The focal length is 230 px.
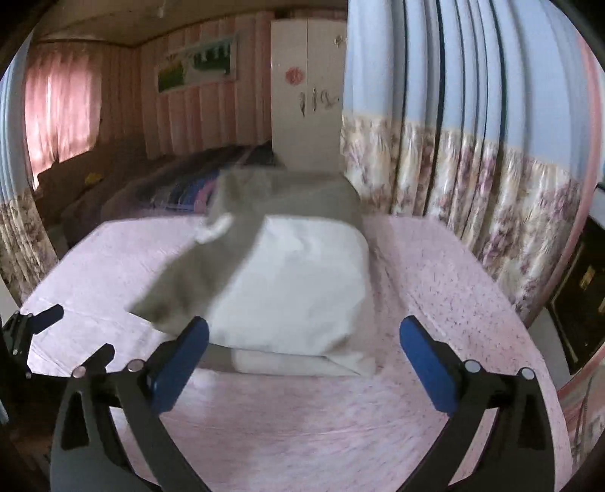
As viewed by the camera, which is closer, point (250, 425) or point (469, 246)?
point (250, 425)

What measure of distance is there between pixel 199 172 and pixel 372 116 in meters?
1.649

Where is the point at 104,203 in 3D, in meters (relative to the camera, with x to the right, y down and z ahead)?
(-1.592, -0.360, 1.337)

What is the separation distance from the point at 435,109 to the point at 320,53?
2254mm

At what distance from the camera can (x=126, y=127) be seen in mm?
2362

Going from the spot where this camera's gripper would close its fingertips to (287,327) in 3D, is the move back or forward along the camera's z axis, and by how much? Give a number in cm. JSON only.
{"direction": "forward", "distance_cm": 5.9}

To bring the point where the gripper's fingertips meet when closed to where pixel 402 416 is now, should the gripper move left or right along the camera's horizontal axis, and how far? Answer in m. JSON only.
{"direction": "right", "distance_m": 0.094}

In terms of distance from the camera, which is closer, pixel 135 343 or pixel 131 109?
pixel 135 343

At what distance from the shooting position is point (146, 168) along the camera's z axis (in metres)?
2.185

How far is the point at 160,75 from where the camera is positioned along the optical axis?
220.3 centimetres

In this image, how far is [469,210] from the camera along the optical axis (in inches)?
20.50

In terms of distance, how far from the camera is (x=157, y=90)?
2.334 metres

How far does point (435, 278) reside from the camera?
0.336 meters

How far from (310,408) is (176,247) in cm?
39.1

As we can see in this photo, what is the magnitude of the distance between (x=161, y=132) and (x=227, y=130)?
3.610 ft

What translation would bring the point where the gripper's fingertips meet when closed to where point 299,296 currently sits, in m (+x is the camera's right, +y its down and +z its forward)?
(-0.005, 0.007, 0.080)

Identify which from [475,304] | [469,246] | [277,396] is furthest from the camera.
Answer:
[469,246]

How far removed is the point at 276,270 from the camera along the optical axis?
9.35 inches

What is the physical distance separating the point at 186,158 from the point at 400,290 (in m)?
2.787

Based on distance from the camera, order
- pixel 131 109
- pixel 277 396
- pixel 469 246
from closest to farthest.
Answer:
pixel 277 396, pixel 469 246, pixel 131 109

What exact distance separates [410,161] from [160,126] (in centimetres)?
362.4

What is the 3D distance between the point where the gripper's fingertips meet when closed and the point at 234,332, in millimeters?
96

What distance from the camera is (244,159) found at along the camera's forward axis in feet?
6.724

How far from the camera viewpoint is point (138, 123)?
256.8 centimetres

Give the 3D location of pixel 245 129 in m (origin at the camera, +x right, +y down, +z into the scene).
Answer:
(-0.782, -1.623, 2.804)

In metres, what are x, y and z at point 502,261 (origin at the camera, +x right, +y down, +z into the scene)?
(0.666, 0.043, 0.565)
